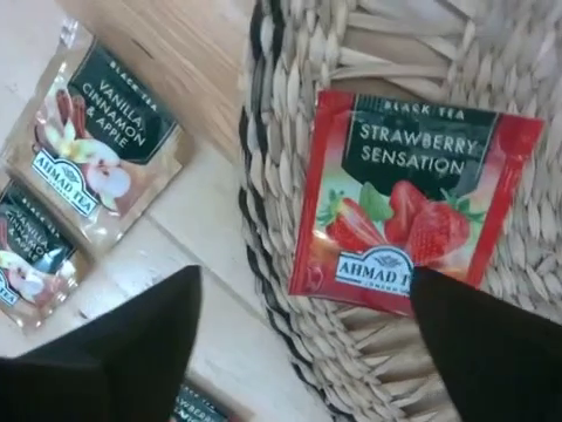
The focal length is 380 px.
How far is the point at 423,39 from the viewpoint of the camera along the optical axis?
0.115 m

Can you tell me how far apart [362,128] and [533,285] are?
8.0cm

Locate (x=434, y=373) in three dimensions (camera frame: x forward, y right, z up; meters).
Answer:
(0.152, 0.061, -0.064)

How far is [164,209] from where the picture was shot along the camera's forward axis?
0.529ft

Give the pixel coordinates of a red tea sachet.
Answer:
(409, 192)

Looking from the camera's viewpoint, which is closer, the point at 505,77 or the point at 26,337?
the point at 505,77

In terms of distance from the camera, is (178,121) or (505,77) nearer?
(505,77)

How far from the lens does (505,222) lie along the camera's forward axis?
125 millimetres

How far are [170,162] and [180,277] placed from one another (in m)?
0.069

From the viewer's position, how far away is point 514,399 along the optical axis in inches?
2.69

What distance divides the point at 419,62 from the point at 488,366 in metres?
0.087

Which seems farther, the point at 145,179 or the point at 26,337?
the point at 26,337

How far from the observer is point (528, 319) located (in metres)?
0.073

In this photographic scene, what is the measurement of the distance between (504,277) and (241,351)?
0.114 metres

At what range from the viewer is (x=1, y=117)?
16.3 centimetres

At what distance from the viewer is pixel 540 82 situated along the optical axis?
11.2cm

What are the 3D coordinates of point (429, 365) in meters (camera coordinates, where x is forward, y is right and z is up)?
(0.151, 0.058, -0.061)

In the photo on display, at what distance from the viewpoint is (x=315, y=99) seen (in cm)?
12.9
